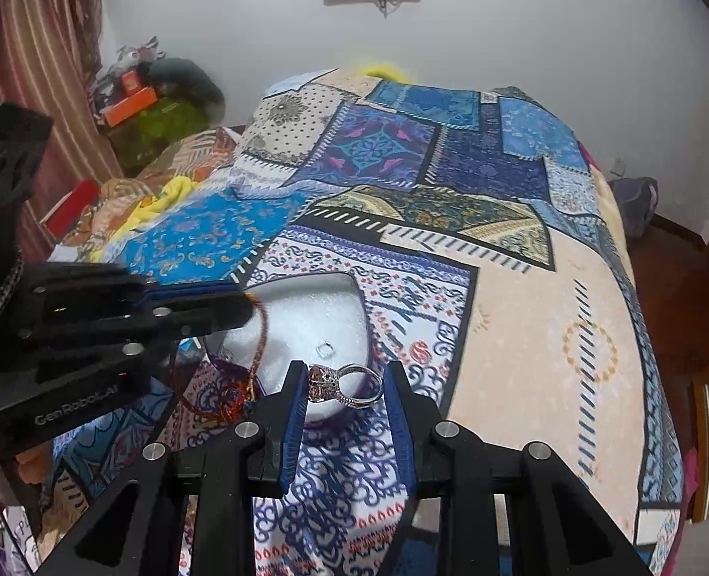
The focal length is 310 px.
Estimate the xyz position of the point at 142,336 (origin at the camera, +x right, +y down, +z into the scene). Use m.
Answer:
(-0.079, 0.018, 0.095)

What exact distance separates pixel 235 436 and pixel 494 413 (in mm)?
150

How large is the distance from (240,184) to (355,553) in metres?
0.470

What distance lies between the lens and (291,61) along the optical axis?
1175 mm

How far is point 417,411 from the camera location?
8.7 centimetres

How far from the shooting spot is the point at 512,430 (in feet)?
0.498

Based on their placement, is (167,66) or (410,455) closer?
(410,455)

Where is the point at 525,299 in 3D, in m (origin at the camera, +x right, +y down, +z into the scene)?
(0.134, 0.008, 0.216)

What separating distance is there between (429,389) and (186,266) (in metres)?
0.238

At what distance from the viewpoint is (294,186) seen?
1.350ft

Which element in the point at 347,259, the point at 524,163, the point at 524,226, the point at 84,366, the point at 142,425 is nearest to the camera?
the point at 84,366

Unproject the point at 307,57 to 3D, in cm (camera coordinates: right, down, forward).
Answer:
(-20.6, -108.0, 114.5)

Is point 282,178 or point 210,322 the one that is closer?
point 210,322

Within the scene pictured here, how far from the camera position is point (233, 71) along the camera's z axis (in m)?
1.258

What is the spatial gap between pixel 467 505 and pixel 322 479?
0.111 metres

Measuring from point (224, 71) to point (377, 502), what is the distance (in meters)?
1.843

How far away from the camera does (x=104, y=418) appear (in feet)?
0.518

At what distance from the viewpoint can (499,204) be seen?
335 mm

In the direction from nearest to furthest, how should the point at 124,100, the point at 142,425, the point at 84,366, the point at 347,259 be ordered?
the point at 84,366 → the point at 142,425 → the point at 347,259 → the point at 124,100

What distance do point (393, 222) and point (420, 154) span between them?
26.0cm

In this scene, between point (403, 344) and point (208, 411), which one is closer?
point (208, 411)

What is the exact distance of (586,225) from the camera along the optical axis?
0.355m

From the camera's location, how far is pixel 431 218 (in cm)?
27.6
